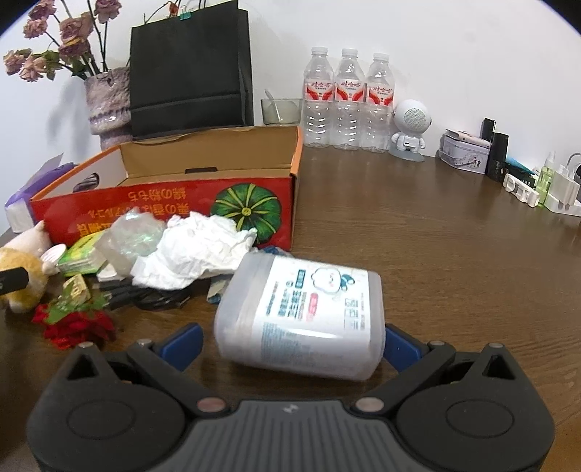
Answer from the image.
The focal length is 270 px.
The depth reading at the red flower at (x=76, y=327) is 128 mm.
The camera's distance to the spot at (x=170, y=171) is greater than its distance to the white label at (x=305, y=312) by 292 mm.
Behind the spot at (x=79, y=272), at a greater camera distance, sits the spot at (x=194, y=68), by 198 mm.
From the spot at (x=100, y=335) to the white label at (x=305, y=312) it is 138 mm.
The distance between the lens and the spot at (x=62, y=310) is 129 mm.
